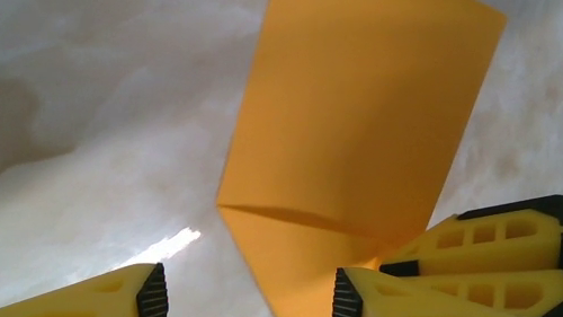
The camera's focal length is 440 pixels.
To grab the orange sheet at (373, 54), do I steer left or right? right
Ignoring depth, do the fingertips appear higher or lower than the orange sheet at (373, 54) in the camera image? lower
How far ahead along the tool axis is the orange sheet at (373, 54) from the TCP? 4.2 inches
